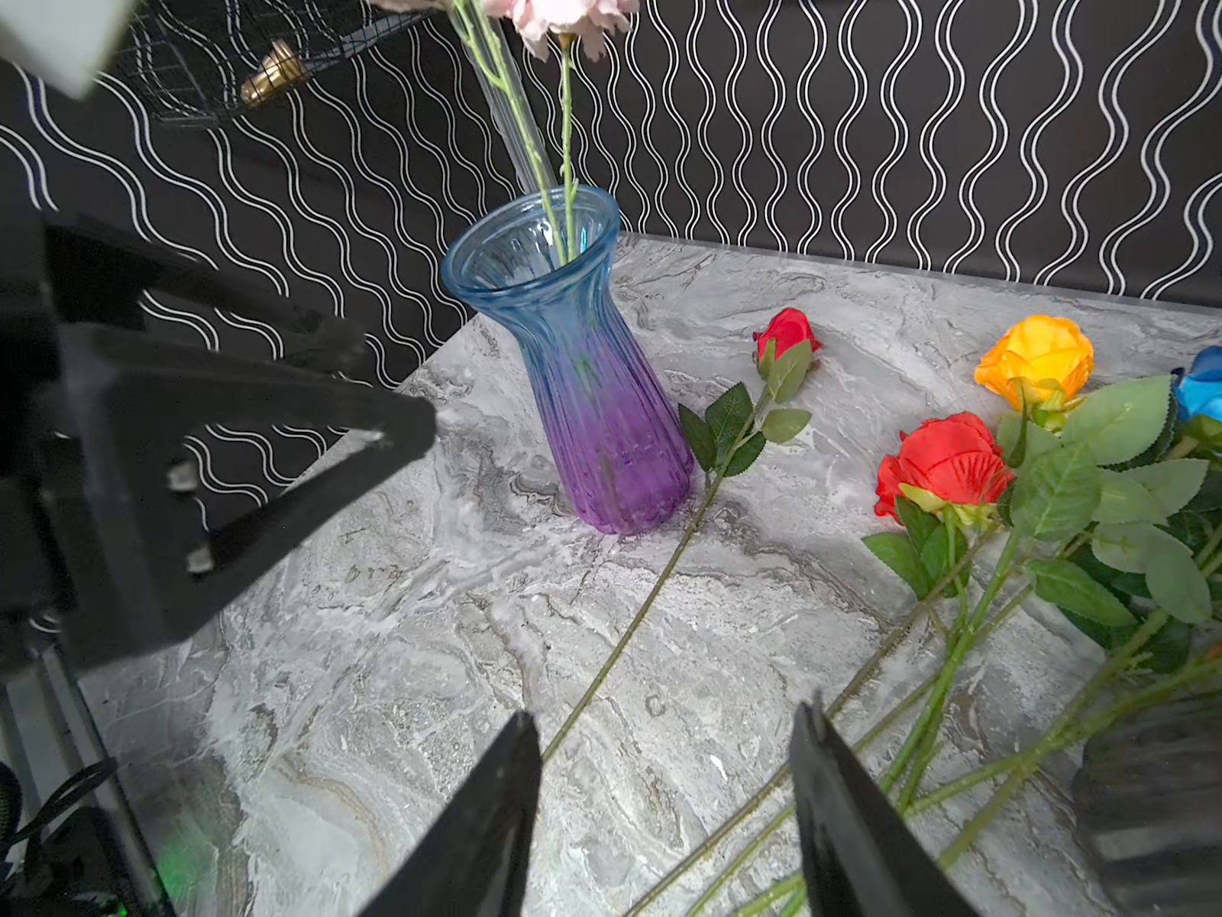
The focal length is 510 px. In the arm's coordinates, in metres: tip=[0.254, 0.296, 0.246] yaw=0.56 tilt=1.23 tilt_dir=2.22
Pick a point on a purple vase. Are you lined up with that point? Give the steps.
Purple vase: pixel (616, 441)
Spot straight below the gripper: (765, 874)
Offset right in the picture ≈ -0.061 m
Offset up in the picture ≈ 0.204 m
Picture right, in the arm's axes = (cos(yaw), sin(yaw)) = (cos(0.56), sin(0.56)) = (0.847, 0.531)
Picture up, in the arm's axes = (-sin(yaw), cos(yaw)) = (-0.531, 0.847)
Move = offset right × picture right + offset up × picture up = -0.061 × (0.847, 0.531) + 0.204 × (-0.531, 0.847) = (-0.160, 0.140) m
New position = tip + move = (0.254, 0.296) + (-0.160, 0.140) = (0.094, 0.436) m
Length of the move = √((-0.160)² + 0.140²) = 0.213 m
Lined up (within 0.02 m)? 0.213 ≥ 0.02, so no
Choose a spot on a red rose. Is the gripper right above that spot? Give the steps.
Red rose: pixel (947, 466)
Spot straight below the gripper: (765, 874)
Offset right in the picture ≈ 0.147 m
Offset up in the picture ≈ 0.185 m
Picture right, in the arm's axes = (cos(yaw), sin(yaw)) = (cos(0.56), sin(0.56)) = (0.847, 0.531)
Picture up, in the arm's axes = (-sin(yaw), cos(yaw)) = (-0.531, 0.847)
Move = offset right × picture right + offset up × picture up = 0.147 × (0.847, 0.531) + 0.185 × (-0.531, 0.847) = (0.026, 0.235) m
New position = tip + move = (0.254, 0.296) + (0.026, 0.235) = (0.280, 0.531) m
Length of the move = √(0.026² + 0.235²) = 0.236 m
Lined up (within 0.02 m)? 0.236 ≥ 0.02, so no
